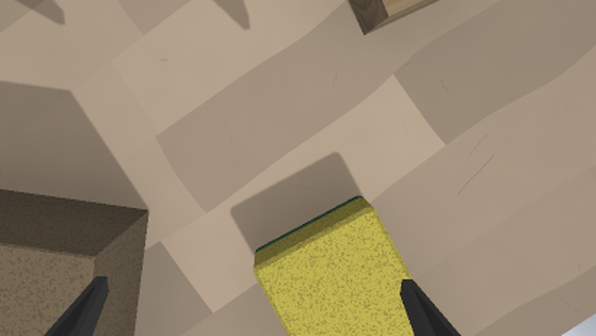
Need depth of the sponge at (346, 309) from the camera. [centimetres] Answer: Approx. 24.4 centimetres
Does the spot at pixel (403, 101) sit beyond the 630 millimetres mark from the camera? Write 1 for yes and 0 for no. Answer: 0
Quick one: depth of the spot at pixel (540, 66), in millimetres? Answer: Approx. 269 millimetres
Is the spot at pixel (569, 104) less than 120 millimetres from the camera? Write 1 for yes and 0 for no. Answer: 0
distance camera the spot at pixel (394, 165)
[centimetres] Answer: Approx. 27.1 centimetres
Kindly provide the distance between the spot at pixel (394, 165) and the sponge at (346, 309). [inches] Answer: Approx. 3.1 inches
